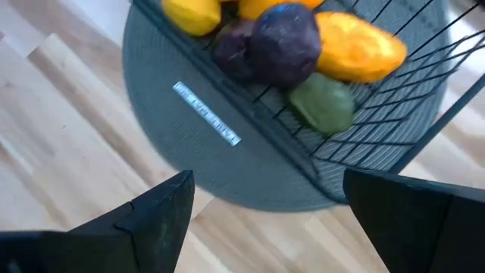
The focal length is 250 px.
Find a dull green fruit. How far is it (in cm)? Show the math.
Location: (322, 98)
Edge pixels: (307, 122), (344, 85)
Apparent size = sqrt((344 - 307)^2 + (122 - 85)^2) = 52 px
Real size ≈ 5.0 cm
Depth = focal length * real size / apparent size = 250 * 5.0 / 52 = 24.0 cm
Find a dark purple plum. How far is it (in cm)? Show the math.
Location: (285, 45)
Edge pixels: (252, 34), (319, 54)
Apparent size = sqrt((319 - 252)^2 + (54 - 34)^2) = 70 px
Real size ≈ 5.5 cm
Depth = focal length * real size / apparent size = 250 * 5.5 / 70 = 19.6 cm
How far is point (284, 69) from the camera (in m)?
0.194
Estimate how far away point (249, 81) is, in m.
0.254
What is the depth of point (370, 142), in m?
0.267
